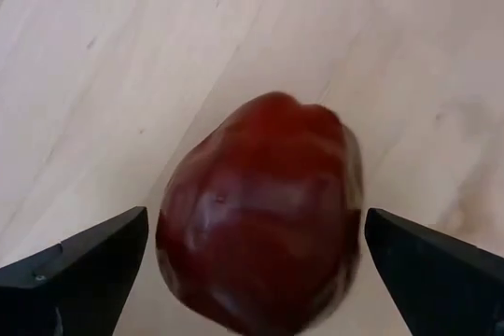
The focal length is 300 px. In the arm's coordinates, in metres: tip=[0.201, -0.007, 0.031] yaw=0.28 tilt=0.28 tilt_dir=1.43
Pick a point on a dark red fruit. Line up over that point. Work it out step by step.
Dark red fruit: pixel (252, 293)
Spot straight below the gripper: (257, 224)
Error right in the image ≈ -0.005 m
Error up in the image ≈ -0.015 m
Image right, in the arm's axes = (cos(yaw), sin(yaw)) = (cos(0.28), sin(0.28)) = (0.961, 0.276)
Image up, in the arm's axes = (-sin(yaw), cos(yaw)) = (-0.276, 0.961)
Move = error right · image right + error up · image up = -0.005 · (0.961, 0.276) + (-0.015) · (-0.276, 0.961) = (-0.001, -0.016) m
Goal = tip + move = (0.201, -0.007) + (-0.001, -0.016) = (0.200, -0.023) m
Distance to move = √((-0.001)² + (-0.016)²) = 0.016 m
Already lined up (within 0.02 m)? 0.016 < 0.02, so yes
